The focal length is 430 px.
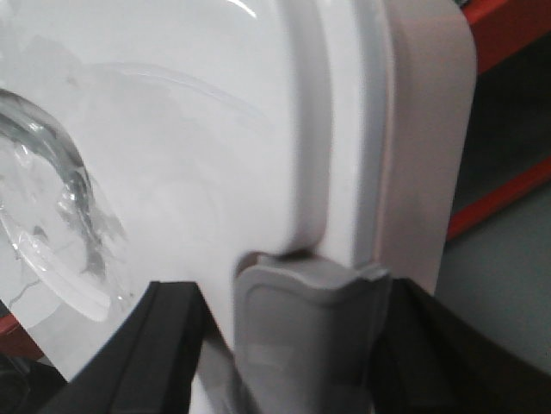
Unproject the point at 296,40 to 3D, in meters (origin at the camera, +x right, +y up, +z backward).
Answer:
(0.004, 0.027, -0.076)

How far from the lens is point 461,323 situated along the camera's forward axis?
8.5cm

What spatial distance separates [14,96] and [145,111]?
8.3 cm

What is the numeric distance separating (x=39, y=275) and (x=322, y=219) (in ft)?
0.700

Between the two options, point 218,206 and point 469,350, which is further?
point 218,206

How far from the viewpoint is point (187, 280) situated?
0.376 ft

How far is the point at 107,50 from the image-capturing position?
0.359ft

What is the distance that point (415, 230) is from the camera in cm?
9.8

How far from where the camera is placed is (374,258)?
0.293 ft

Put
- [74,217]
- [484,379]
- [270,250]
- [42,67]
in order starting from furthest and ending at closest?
[74,217]
[42,67]
[270,250]
[484,379]

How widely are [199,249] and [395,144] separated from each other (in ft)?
0.193

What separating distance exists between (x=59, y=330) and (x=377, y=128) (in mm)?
264

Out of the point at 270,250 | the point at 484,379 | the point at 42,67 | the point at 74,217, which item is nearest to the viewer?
the point at 484,379

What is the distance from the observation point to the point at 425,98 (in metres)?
0.083

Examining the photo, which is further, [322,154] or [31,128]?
[31,128]

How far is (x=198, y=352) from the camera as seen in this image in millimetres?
104

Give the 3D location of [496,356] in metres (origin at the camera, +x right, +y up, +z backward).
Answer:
(0.038, -0.028, -0.074)

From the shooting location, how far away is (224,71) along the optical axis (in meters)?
0.087

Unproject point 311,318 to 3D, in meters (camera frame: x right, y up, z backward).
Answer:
(0.007, -0.024, -0.082)

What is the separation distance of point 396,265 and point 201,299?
0.157 ft

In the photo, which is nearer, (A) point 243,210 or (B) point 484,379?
(B) point 484,379

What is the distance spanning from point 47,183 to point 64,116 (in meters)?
0.048

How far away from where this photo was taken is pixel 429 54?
0.082 m
